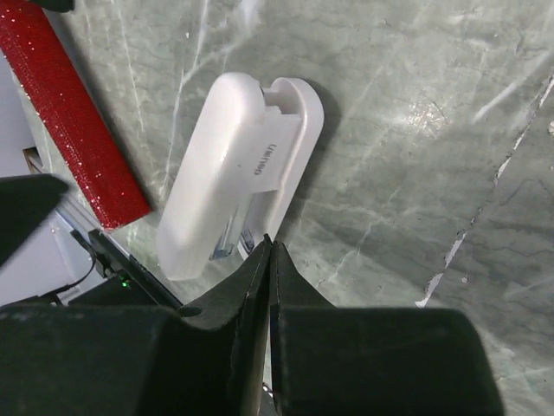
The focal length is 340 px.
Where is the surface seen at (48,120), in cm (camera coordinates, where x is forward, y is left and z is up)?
(25.3, 17.7, 6.4)

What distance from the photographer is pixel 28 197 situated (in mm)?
151

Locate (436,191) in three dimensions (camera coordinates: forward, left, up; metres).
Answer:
(0.121, -0.055, 0.005)

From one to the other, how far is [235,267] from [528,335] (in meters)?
0.168

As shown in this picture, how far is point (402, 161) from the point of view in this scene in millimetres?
125

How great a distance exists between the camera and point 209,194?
129 millimetres

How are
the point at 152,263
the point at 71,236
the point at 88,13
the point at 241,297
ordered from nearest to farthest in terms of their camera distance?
the point at 241,297 → the point at 88,13 → the point at 152,263 → the point at 71,236

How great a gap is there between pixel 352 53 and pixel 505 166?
0.063 metres

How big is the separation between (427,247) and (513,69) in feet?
0.220

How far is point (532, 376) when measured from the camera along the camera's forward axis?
12.4 centimetres

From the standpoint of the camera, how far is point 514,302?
11.8 cm

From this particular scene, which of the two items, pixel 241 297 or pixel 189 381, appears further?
pixel 241 297

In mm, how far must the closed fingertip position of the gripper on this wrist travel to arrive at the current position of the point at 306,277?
48

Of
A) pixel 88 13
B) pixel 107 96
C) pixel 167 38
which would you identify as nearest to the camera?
pixel 167 38

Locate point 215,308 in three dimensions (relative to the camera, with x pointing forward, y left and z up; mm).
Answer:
(76, 15, -23)

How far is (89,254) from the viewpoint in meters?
0.481

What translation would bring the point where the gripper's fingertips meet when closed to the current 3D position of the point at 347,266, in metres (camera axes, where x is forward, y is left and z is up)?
(0.015, -0.036, -0.011)

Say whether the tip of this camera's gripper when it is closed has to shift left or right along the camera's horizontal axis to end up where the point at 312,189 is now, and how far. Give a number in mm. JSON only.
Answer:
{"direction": "right", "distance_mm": 19}

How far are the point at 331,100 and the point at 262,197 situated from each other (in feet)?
0.169

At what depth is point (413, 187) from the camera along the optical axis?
0.126 meters

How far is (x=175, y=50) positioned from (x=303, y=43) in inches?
3.46

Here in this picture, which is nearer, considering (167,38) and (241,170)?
(241,170)

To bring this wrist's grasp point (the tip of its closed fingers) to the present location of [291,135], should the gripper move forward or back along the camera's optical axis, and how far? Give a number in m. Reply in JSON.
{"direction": "back", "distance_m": 0.018}

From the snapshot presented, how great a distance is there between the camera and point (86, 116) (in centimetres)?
26.1

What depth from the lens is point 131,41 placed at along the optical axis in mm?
210

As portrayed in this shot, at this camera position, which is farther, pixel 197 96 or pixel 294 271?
pixel 197 96

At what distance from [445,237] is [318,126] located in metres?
0.064
